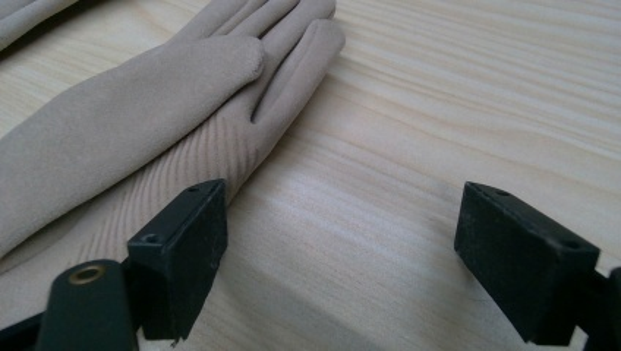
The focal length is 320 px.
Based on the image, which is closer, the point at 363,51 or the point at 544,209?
the point at 544,209

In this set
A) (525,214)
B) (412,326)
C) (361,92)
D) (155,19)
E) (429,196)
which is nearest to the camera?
(525,214)

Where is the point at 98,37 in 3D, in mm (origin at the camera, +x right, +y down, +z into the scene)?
(-105, -70, 158)

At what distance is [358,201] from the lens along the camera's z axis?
0.116 meters

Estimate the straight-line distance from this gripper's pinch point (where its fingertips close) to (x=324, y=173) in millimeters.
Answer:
13

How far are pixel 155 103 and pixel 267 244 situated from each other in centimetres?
6.1

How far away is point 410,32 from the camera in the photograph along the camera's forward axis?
159 mm

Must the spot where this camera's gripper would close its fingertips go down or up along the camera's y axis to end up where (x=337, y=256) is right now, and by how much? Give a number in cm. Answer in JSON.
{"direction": "down", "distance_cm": 1.9}

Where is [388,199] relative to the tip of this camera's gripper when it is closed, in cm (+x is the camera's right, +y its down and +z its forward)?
(2.0, 0.0, 0.4)

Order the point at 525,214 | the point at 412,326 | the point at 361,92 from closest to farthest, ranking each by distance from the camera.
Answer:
the point at 525,214, the point at 412,326, the point at 361,92

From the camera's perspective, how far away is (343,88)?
0.465 ft

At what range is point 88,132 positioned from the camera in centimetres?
10.1

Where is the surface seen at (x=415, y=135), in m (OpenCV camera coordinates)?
(0.043, -0.017, 0.130)

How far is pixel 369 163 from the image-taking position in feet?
0.405

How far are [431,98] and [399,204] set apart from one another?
0.177ft

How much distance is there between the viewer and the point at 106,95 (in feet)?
0.339

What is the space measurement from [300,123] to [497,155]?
0.079 meters

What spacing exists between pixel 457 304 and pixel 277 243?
0.061 m

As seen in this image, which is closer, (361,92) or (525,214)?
(525,214)

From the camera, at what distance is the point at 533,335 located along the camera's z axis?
67 mm

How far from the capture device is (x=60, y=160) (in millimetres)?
94

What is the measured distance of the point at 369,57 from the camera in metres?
0.151

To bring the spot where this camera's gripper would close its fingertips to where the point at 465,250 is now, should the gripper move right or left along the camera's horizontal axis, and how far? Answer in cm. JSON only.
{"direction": "right", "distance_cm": 3.6}

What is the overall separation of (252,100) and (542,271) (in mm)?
94

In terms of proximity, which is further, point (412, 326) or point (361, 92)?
point (361, 92)

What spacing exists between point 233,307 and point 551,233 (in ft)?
0.283

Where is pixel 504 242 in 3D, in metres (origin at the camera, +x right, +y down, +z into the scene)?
(0.046, 0.015, 0.074)
